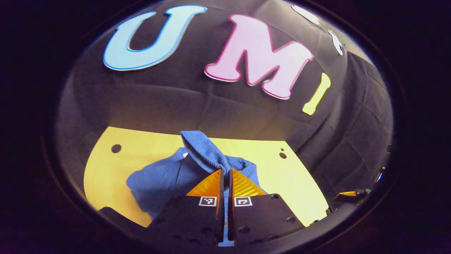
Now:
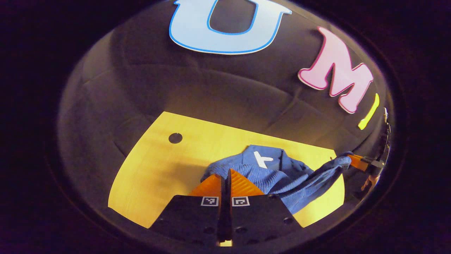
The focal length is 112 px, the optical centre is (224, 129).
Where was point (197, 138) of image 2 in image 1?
[133, 147]
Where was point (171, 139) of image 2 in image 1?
[113, 150]
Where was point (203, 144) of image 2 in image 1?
[139, 152]
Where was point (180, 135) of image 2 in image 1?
[120, 146]
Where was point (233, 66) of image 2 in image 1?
[147, 77]
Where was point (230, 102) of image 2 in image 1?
[153, 110]
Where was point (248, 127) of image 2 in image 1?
[178, 132]
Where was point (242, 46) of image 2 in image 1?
[151, 59]
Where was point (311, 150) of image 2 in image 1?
[253, 144]
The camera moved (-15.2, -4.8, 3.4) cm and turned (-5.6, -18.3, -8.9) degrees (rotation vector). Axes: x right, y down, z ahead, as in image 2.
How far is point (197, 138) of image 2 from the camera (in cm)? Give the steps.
Same point in image 1: (133, 147)
Lens distortion: too large to triangulate
Depth: about 45.2 cm
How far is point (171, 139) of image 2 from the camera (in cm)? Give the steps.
Same point in image 1: (113, 150)
Lens distortion: too large to triangulate
Depth: about 42.1 cm
